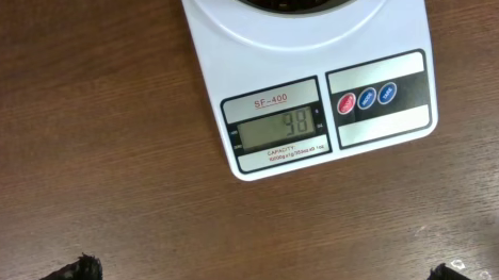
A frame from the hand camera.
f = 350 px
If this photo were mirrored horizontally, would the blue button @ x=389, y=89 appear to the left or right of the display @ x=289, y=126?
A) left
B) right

A

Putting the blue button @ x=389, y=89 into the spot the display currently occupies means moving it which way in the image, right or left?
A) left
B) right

A

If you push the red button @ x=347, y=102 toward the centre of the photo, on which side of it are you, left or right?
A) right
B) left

A

